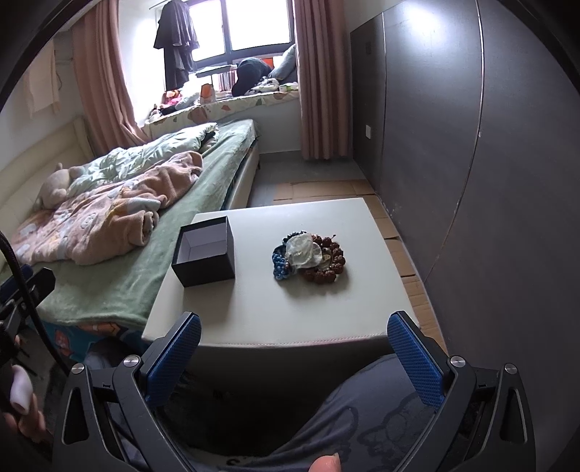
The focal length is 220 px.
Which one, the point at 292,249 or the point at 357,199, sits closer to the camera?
the point at 292,249

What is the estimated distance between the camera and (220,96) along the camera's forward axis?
6.238 ft

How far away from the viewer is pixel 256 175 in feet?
5.620

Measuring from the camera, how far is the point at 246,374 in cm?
34.1

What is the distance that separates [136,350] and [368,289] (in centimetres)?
44.3

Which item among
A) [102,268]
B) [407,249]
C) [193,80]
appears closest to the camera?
[102,268]

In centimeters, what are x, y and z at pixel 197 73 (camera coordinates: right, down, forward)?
(-83.4, -154.0, 135.4)

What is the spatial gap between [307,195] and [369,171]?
48.9cm

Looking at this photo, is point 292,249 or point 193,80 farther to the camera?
point 193,80

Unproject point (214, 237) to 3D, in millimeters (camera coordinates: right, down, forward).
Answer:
(-164, -27, 444)

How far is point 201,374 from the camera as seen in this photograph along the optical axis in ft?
1.193

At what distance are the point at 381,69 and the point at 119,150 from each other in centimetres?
172.5

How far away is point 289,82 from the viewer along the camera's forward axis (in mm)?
1525

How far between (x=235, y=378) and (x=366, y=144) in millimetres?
1564

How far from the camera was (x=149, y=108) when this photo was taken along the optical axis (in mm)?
1677

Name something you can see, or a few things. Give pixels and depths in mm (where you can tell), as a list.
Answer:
- bed (119, 276): 404 mm
- black box (204, 254)

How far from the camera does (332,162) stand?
1794 millimetres

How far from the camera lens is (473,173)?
1.494ft
